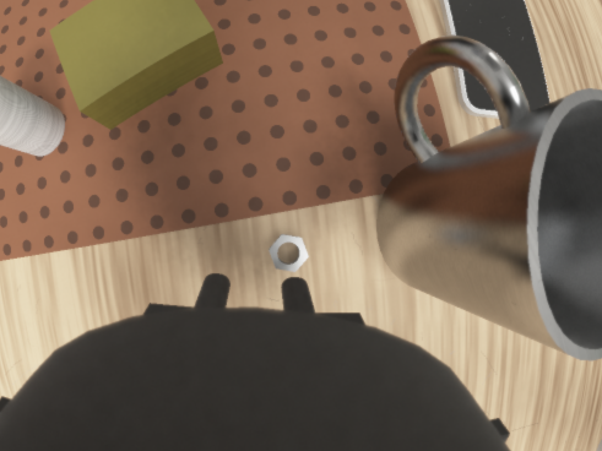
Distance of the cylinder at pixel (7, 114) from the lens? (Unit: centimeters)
About 11.2 cm.
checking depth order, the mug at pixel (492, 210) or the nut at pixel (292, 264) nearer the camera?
The mug sits closer.
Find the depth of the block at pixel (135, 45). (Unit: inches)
Roughly 5.2 in.
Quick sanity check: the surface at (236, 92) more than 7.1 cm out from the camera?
Yes.
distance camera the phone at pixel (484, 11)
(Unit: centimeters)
17.5 cm or so.
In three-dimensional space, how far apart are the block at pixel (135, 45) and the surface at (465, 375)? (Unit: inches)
Around 9.5 in, point to point.
